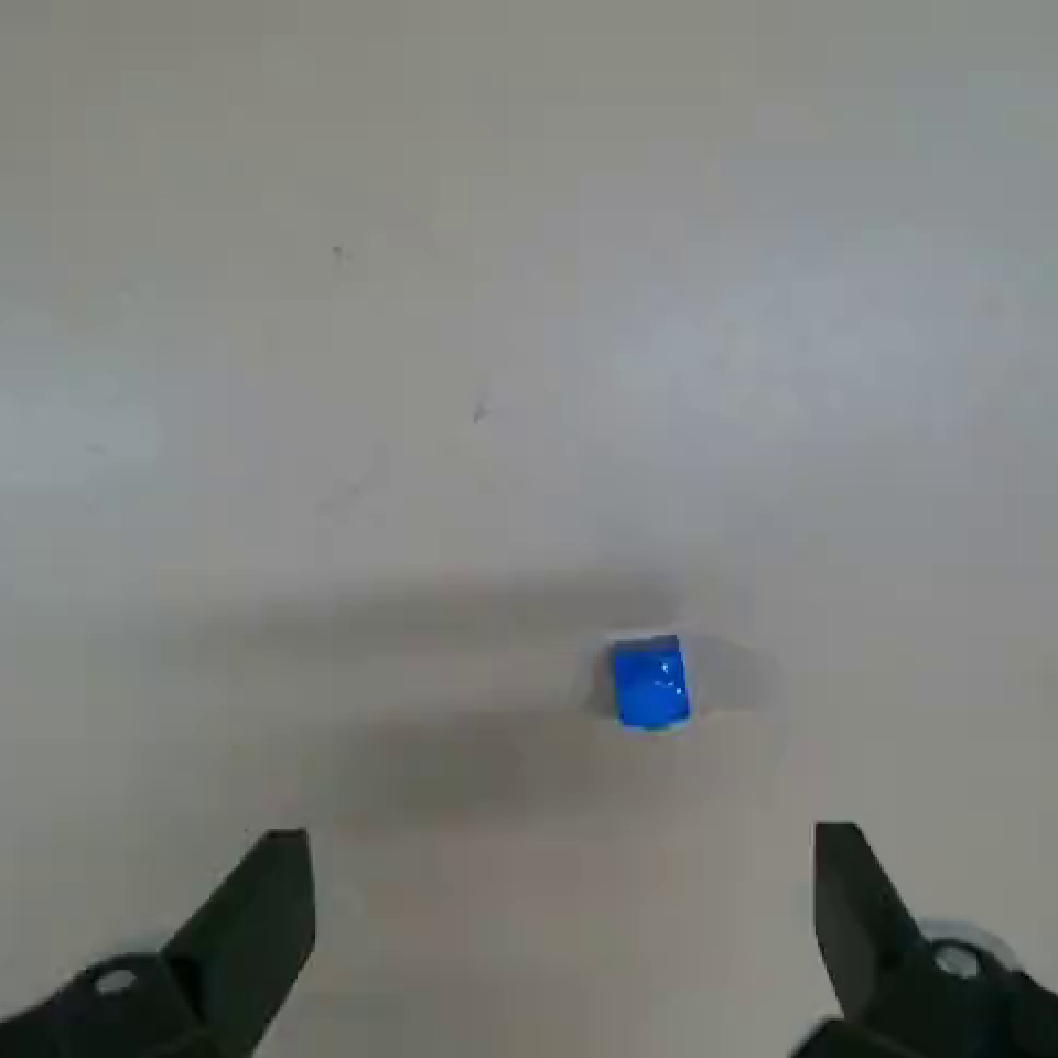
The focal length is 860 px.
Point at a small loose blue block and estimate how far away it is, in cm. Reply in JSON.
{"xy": [651, 684], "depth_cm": 35.6}
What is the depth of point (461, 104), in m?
0.38
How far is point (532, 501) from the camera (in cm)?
39.6
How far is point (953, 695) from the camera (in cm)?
39.7
